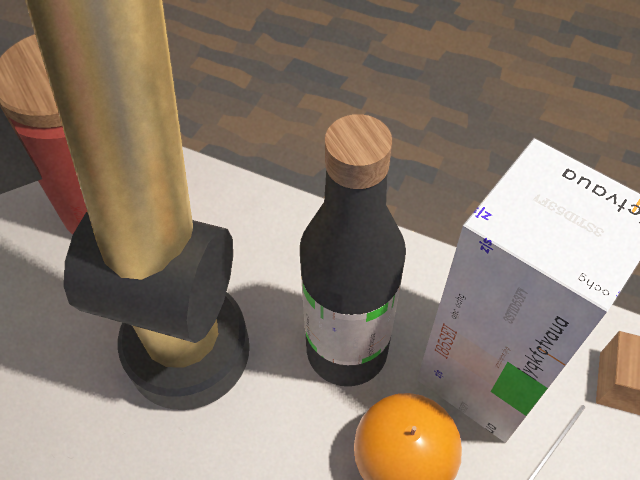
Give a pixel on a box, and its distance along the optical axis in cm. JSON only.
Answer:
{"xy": [529, 285], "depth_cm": 31.5}

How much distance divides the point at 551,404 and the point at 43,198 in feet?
1.426

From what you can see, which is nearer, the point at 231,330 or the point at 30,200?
the point at 231,330

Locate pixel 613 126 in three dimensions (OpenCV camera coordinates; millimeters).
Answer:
(733, -283, 1695)

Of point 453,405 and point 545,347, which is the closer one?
point 545,347

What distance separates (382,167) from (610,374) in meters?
0.257

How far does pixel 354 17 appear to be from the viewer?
1.924m

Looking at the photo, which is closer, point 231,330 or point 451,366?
point 451,366

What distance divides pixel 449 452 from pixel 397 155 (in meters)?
1.298

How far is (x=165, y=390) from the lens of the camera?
1.467 feet

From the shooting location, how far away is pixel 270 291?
52.4 centimetres

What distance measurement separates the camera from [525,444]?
0.459 metres

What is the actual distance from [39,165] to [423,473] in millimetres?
321

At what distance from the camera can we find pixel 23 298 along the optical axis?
52.3 cm

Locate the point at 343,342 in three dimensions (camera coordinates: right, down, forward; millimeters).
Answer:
(14, 63, 418)

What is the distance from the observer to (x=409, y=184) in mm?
1605

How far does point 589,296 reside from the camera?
294 mm

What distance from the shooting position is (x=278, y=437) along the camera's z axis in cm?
46.3
